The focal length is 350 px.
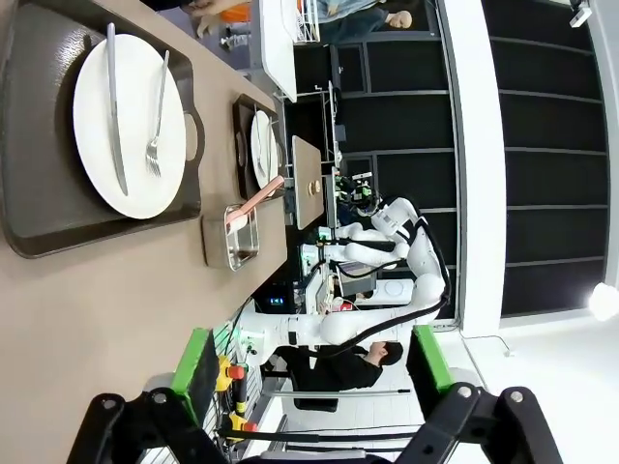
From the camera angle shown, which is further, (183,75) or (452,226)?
(452,226)

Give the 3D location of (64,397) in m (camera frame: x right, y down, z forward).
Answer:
(-0.259, 0.170, 0.280)

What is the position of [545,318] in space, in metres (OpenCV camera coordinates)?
(3.418, 1.169, 4.165)

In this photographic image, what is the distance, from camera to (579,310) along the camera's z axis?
408.5cm

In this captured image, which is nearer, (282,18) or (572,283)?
(282,18)

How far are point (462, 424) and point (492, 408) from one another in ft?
0.055

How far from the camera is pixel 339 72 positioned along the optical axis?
4.294 m

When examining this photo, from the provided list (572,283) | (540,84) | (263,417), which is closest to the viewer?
(263,417)

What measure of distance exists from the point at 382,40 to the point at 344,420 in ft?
14.815

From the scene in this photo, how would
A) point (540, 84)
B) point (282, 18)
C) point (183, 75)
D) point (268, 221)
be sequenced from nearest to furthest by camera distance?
point (183, 75), point (268, 221), point (282, 18), point (540, 84)

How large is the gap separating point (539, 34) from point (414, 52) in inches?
76.12

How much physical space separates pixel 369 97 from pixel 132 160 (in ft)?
14.357

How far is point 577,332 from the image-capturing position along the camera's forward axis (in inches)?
145.88

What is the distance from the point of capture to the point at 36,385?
247 millimetres

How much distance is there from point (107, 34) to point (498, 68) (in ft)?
15.860

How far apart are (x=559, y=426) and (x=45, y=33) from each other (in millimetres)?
3853

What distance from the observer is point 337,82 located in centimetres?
408.9

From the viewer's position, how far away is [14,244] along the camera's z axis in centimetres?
23.1

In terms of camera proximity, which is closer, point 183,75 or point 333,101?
point 183,75

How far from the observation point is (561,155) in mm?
3818

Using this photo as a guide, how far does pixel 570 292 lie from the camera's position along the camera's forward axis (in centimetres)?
410.5

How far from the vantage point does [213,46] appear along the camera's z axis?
2.437 metres

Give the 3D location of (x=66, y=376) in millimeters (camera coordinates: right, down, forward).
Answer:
(-258, 148, 290)
